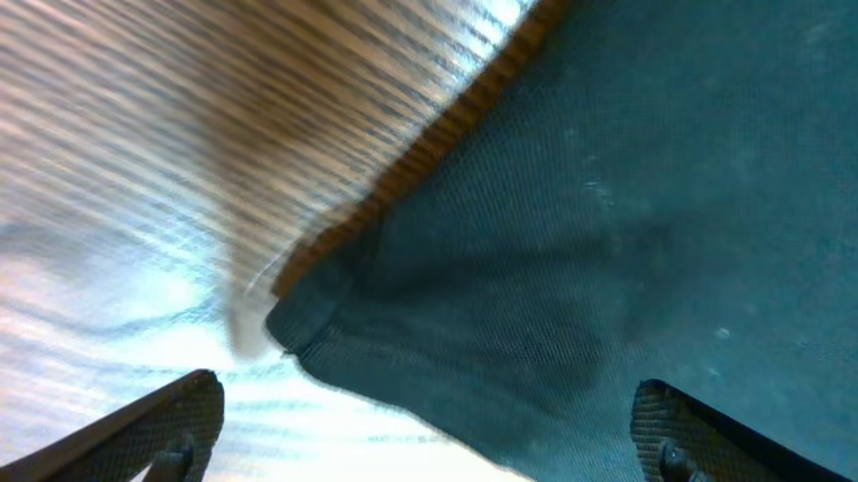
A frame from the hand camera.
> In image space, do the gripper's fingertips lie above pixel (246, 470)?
yes
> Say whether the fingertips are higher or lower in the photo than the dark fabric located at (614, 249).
lower
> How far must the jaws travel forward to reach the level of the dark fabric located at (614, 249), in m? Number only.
0.018
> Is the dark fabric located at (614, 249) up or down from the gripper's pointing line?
up
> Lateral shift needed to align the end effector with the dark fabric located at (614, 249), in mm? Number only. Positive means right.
+43
